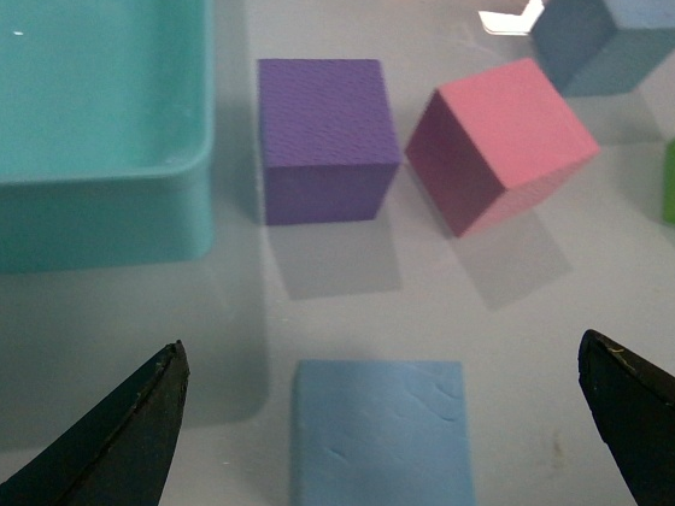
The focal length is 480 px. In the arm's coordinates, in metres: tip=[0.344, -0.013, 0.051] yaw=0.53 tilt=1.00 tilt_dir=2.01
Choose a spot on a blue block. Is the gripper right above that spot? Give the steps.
Blue block: at (617, 16)
Where the gripper would land: (317, 391)
Offset right in the image ≈ 0.165 m
Offset up in the image ≈ 0.209 m
Image right, in the arm's axes = (cos(yaw), sin(yaw)) = (cos(0.53), sin(0.53)) = (0.863, 0.506)
Image up, in the arm's axes = (-sin(yaw), cos(yaw)) = (-0.506, 0.863)
Move = offset right · image right + offset up · image up = 0.165 · (0.863, 0.506) + 0.209 · (-0.506, 0.863) = (0.037, 0.264) m
New position = tip + move = (0.344, -0.013) + (0.037, 0.264) = (0.381, 0.251) m
Length of the move = √(0.037² + 0.264²) = 0.267 m
Lined up (within 0.02 m)? 0.267 ≥ 0.02, so no
